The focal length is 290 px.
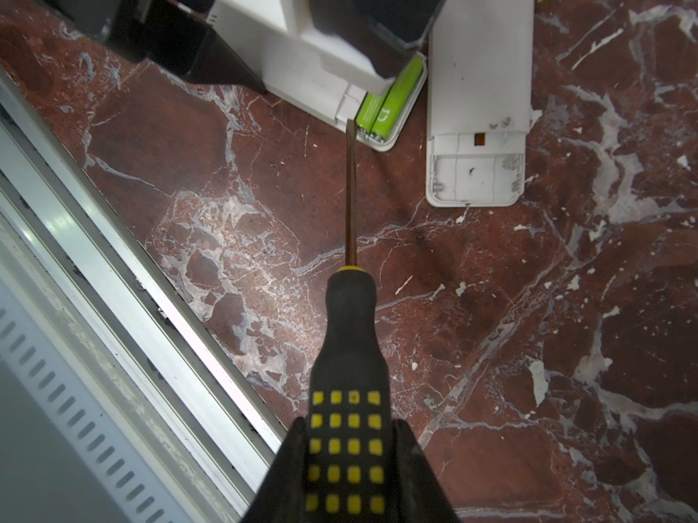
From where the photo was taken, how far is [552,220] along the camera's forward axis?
18.2 centimetres

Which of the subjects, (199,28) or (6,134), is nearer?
(199,28)

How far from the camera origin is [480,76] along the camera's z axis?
6.38 inches

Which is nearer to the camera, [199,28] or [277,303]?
[199,28]

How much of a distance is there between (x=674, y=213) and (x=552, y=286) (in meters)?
0.078

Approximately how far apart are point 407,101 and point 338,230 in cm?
8.2

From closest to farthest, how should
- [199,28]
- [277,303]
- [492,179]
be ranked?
1. [199,28]
2. [492,179]
3. [277,303]

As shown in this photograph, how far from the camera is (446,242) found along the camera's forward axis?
0.187 m

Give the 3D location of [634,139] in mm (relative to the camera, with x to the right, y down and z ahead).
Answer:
(167, -67, 175)

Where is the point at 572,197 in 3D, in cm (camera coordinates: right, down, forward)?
(13.5, -3.6, 18.0)

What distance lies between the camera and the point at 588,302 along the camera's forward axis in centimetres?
18.3

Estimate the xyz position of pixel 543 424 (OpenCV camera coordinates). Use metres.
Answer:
(0.125, 0.099, 0.191)

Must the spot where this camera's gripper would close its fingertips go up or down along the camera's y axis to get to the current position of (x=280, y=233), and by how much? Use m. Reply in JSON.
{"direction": "up", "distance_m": 0.068}

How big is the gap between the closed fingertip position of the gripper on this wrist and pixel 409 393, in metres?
0.114

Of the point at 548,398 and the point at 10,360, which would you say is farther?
the point at 10,360

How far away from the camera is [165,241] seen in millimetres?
200

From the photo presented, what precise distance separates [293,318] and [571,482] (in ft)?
0.678

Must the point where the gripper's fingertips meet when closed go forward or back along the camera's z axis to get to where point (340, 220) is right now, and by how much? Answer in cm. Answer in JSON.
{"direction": "forward", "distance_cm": 9.7}

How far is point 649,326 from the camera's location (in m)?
0.182

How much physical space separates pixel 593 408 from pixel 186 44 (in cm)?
28.4

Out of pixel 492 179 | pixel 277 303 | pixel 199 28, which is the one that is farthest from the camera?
pixel 277 303

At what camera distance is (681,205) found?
176 mm

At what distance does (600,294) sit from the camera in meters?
0.183

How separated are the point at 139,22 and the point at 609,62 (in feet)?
0.772

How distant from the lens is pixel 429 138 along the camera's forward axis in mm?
173

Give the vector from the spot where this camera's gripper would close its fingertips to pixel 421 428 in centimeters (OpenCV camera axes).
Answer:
(5.0, 5.3, 10.2)

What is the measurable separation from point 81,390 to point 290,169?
0.211 m
